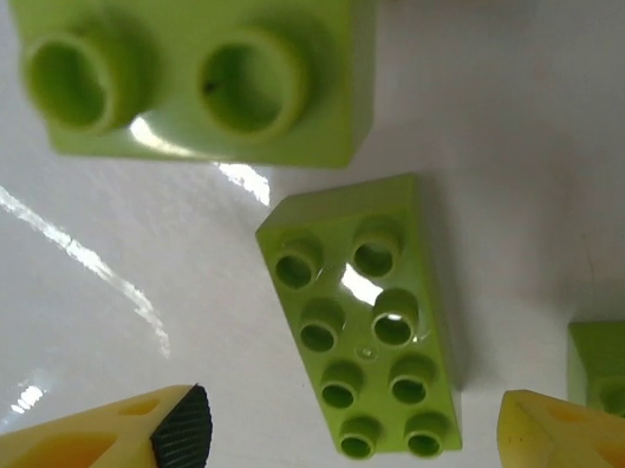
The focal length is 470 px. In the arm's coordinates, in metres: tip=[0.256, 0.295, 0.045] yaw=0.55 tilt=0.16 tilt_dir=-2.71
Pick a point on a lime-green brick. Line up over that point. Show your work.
Lime-green brick: at (366, 314)
Spot straight below the gripper: (360, 372)
Gap right in the image ≈ 0.001 m
Gap up in the image ≈ 0.015 m
Image right, in the arm's axes = (cos(yaw), sin(yaw)) = (cos(0.55), sin(0.55)) = (0.853, 0.523)
Image up, in the arm's axes = (-sin(yaw), cos(yaw)) = (-0.523, 0.853)
Move = gap right · image right + gap up · image up = 0.001 · (0.853, 0.523) + 0.015 · (-0.523, 0.853) = (-0.007, 0.013) m
New position = tip + move = (0.256, 0.295) + (-0.007, 0.013) = (0.249, 0.308) m
Distance to move = √((-0.007)² + 0.013²) = 0.015 m
Already lined up (within 0.02 m)? 0.015 < 0.02, so yes
